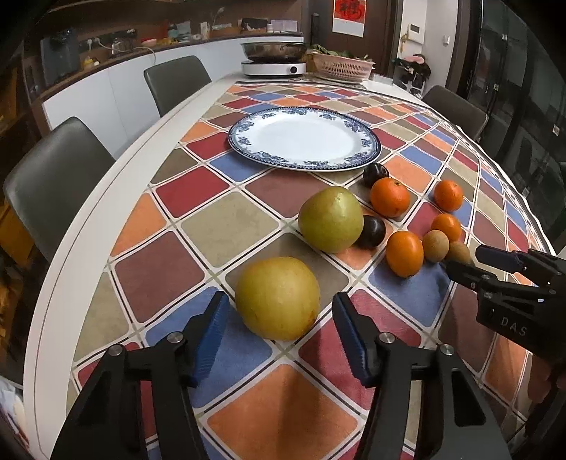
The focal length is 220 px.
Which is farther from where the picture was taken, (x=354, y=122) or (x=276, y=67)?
(x=276, y=67)

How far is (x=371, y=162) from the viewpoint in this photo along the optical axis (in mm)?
233

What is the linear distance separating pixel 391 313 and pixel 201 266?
148 mm

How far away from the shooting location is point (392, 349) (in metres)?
0.066

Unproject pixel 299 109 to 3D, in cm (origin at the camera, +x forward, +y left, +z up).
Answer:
(34.4, -3.3, 24.0)

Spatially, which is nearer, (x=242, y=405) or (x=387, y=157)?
(x=242, y=405)

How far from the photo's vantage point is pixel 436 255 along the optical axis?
0.152 meters

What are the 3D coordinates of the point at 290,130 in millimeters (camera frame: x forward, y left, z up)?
(302, -14, 169)

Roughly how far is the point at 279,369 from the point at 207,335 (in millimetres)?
61

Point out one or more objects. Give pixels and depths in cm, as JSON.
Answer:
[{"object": "pan", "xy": [273, 58], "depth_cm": 56.5}, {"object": "greener pear", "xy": [331, 219], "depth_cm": 13.9}, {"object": "dark plum", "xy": [370, 232], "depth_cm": 16.0}, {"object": "blue-rimmed white plate", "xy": [248, 147], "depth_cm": 25.3}, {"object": "pink basket", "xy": [341, 66], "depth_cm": 54.1}]

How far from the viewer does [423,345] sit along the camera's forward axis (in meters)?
0.120

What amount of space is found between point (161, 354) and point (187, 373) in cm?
1.3

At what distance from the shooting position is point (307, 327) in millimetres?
110

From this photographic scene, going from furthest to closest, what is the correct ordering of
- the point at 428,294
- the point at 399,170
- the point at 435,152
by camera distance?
the point at 435,152, the point at 399,170, the point at 428,294

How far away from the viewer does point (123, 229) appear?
0.184 m

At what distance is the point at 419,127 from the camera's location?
0.385 metres

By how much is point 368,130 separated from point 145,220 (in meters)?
0.333

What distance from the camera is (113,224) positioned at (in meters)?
0.189
